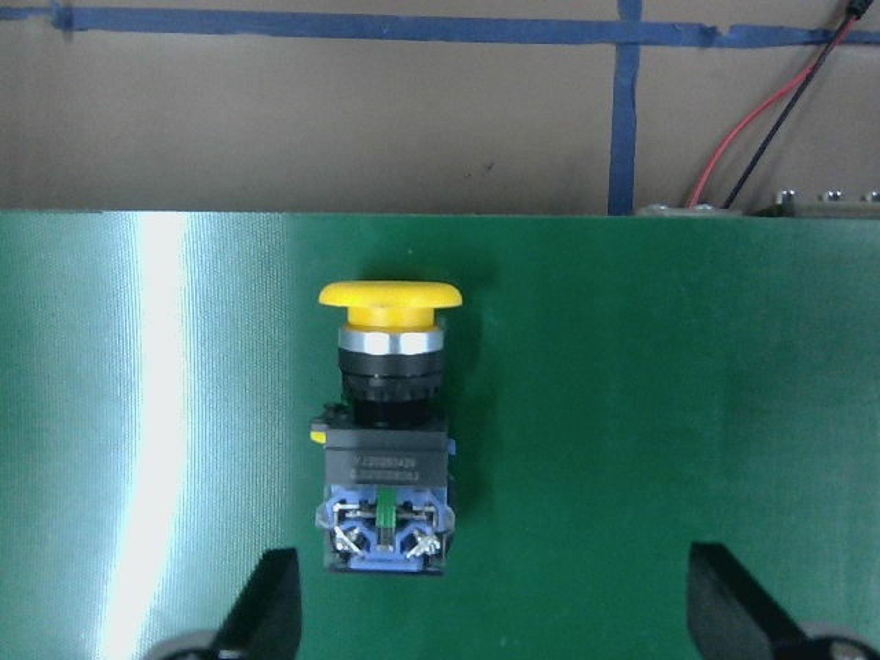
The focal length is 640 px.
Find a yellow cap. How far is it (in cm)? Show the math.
Location: (388, 293)
Edge pixels: (390, 281), (390, 332)
Apparent span = 332 - 281 = 51 px
Physical span ≈ 1.5 cm
Depth = focal length · physical span / apparent span = 640 · 1.5 / 51 = 18.8 cm
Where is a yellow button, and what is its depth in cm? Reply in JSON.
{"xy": [385, 440], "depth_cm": 17.6}
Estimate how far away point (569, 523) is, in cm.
19.9
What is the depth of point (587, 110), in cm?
26.5
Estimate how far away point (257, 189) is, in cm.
26.8
